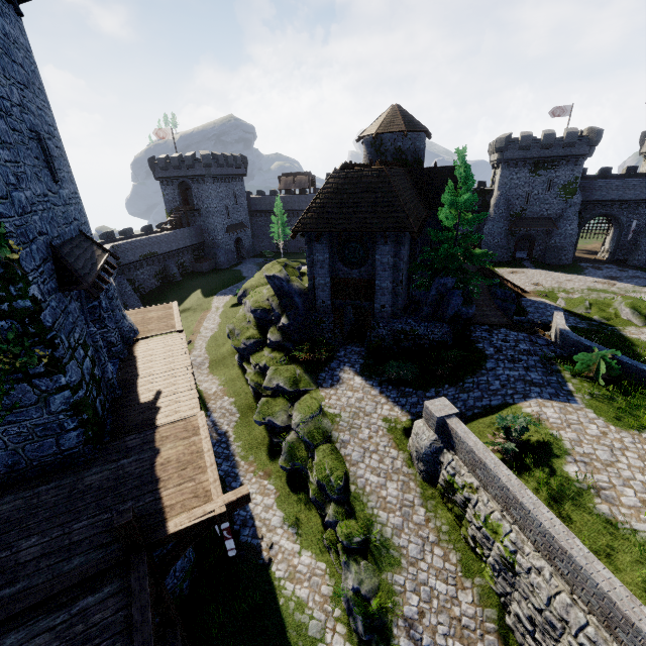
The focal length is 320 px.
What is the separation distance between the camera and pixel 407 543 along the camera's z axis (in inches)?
456

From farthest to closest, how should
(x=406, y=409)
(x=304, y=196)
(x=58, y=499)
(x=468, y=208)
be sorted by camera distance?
1. (x=304, y=196)
2. (x=468, y=208)
3. (x=406, y=409)
4. (x=58, y=499)

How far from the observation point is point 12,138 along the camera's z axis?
8695mm

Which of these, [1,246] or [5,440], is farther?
[5,440]

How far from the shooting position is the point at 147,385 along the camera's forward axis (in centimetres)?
1294

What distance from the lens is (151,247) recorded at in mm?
44281

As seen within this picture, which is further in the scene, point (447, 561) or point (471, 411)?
point (471, 411)

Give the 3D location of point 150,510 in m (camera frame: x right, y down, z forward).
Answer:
(-4.16, 4.53, 7.81)

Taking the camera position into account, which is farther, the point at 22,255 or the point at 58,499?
the point at 58,499

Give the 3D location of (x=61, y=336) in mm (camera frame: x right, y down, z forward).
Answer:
(-7115, 370, 8773)

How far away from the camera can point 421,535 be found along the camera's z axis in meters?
11.8

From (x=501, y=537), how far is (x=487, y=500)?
107 cm

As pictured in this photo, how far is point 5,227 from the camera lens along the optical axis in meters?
7.25

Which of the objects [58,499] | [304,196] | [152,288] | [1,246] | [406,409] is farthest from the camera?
[304,196]

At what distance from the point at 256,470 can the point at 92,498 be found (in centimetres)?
875

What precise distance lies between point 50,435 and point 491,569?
13673 mm

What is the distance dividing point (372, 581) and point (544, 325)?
56.6 ft

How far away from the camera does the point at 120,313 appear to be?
16469 millimetres

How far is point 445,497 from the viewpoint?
40.3 feet

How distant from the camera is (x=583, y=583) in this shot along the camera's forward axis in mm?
7789

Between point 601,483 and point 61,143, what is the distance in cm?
2337

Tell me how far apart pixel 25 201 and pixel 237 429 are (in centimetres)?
1410

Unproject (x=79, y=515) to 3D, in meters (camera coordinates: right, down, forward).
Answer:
(-5.87, 4.63, 7.78)
